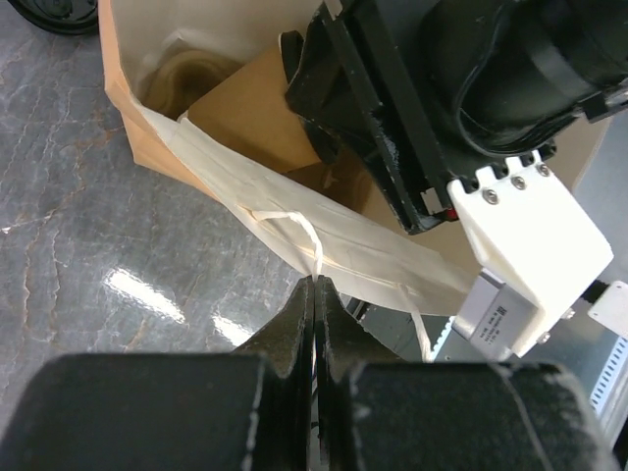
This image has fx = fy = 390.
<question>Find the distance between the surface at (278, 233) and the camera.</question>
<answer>16.3 cm</answer>
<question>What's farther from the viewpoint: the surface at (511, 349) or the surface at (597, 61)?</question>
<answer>the surface at (511, 349)</answer>
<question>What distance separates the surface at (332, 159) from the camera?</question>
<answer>25.5 cm</answer>
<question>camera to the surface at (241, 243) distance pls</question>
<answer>39.0 cm</answer>
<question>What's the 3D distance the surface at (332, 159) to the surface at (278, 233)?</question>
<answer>10.8 cm</answer>
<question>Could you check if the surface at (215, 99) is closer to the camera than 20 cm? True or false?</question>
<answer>false</answer>
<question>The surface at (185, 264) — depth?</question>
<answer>37.1 cm</answer>
